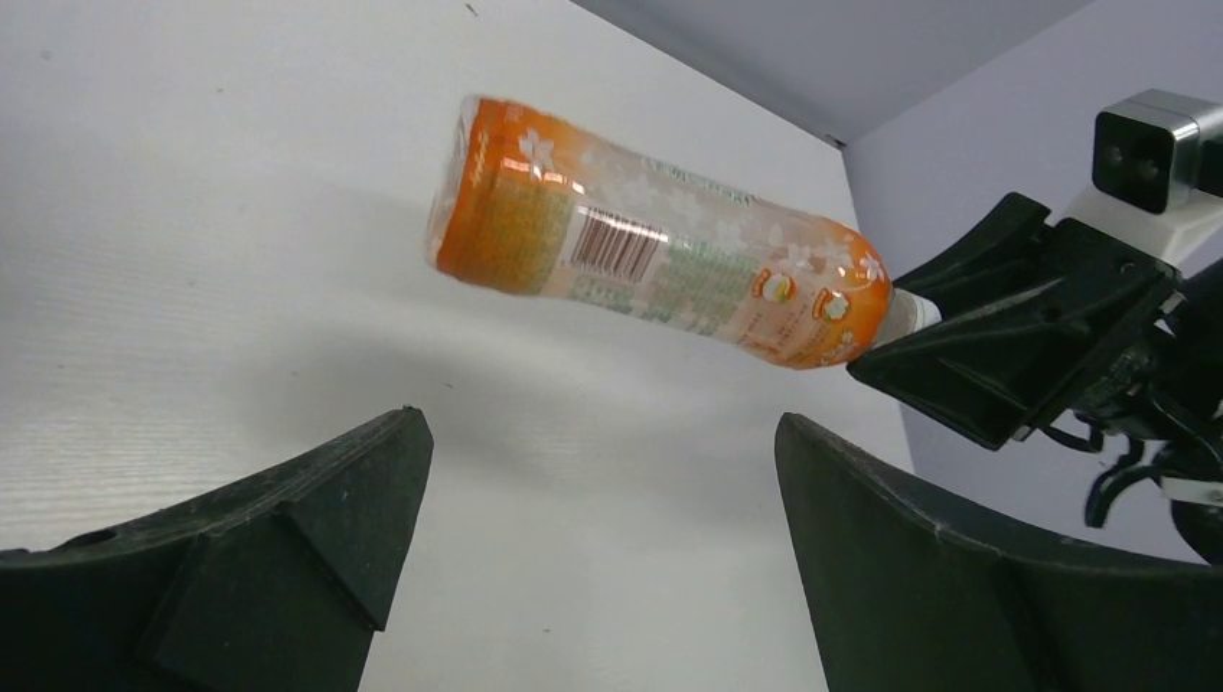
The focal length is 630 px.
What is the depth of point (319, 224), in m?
0.386
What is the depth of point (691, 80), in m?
0.699
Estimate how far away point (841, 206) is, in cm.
83.7
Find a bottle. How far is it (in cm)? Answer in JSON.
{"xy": [571, 219], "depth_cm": 19.9}
